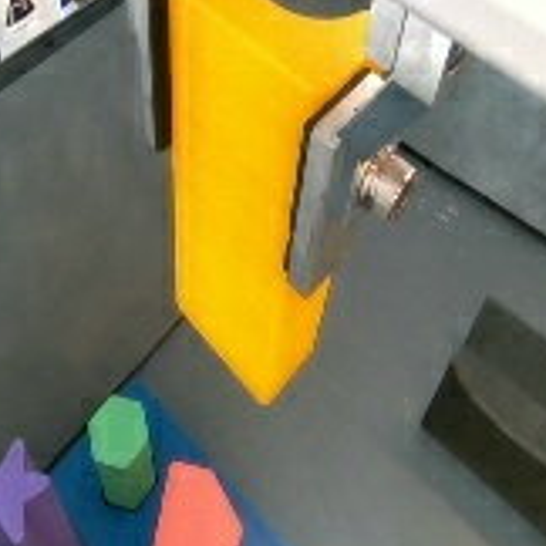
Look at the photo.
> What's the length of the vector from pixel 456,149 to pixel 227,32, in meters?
Roughly 0.533 meters.
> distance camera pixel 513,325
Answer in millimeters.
It's 487 millimeters away.
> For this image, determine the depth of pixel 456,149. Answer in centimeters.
Approximately 61.2 centimeters.
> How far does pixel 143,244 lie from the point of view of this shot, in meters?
0.467 meters from the camera.
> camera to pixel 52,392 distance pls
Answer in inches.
The depth is 16.2 inches.
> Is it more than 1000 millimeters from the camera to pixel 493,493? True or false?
false
